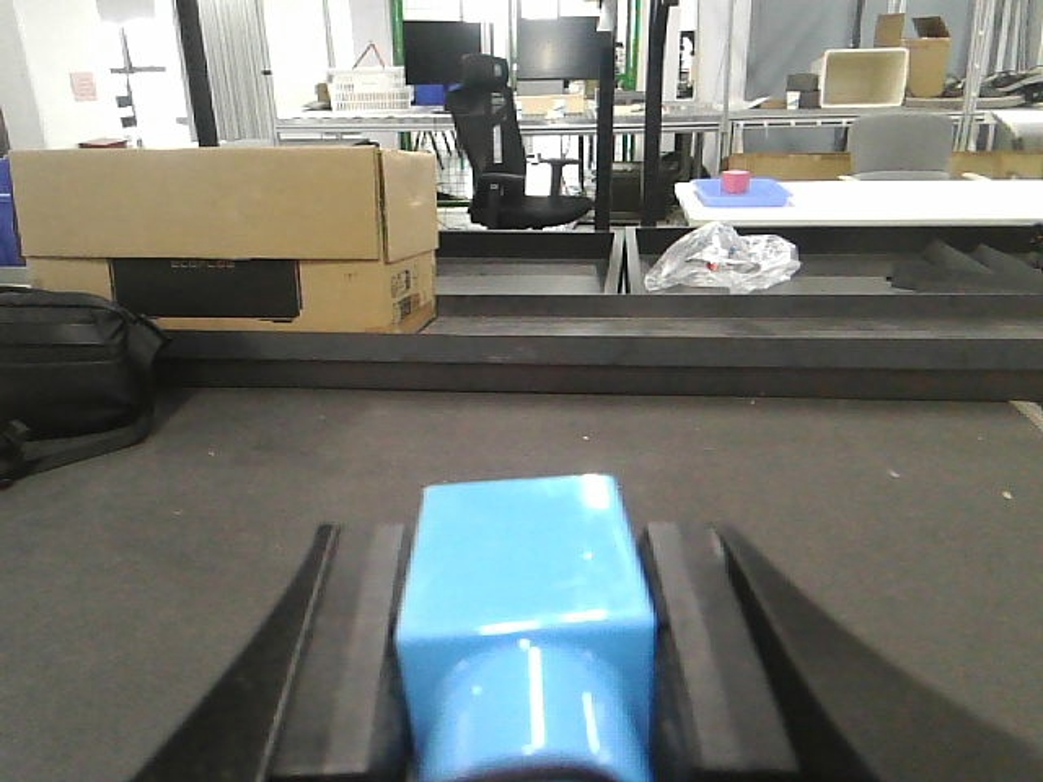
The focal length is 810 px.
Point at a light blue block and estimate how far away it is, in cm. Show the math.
Location: (522, 605)
Edge pixels: (396, 628), (655, 628)
Span in the image = 655 - 396 = 259 px
Actual span ≈ 2.8 cm
Distance from the camera = focal length × actual span / span in the image = 810 × 2.8 / 259 = 8.8 cm
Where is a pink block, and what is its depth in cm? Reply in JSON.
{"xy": [737, 183], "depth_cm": 216.6}
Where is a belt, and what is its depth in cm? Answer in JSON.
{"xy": [848, 491], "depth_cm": 74.2}
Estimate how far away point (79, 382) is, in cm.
88.1
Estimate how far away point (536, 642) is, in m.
0.086
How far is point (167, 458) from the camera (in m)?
0.847
